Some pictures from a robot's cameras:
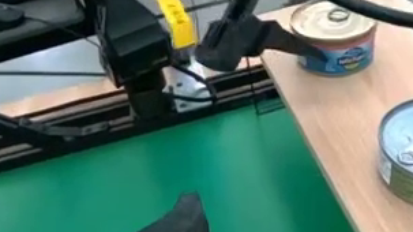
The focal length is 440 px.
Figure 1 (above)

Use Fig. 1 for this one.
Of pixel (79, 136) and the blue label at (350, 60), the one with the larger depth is pixel (79, 136).
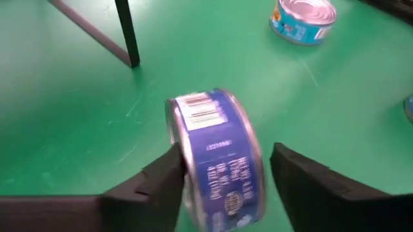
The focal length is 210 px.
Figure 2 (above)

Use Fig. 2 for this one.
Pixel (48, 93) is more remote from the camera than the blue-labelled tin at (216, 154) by 10.0 centimetres.
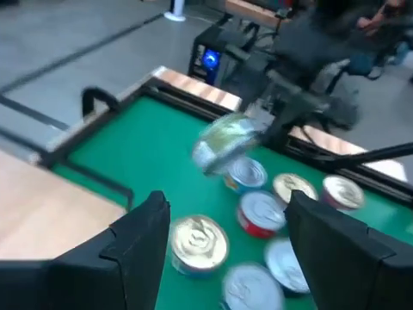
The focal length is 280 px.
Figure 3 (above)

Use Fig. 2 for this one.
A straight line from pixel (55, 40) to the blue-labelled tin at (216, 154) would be 24.5 centimetres long.
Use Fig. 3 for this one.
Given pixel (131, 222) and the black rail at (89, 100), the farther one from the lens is the black rail at (89, 100).
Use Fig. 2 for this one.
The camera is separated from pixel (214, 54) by 25.4 centimetres.
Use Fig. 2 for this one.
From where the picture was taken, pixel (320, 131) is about 21.3 centimetres away.
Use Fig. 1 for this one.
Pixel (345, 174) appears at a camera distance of 31.8 centimetres.
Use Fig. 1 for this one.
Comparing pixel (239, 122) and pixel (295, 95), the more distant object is pixel (239, 122).
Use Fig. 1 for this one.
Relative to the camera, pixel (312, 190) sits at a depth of 50.4 centimetres.
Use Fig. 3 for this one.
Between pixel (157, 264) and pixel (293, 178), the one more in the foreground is pixel (157, 264).
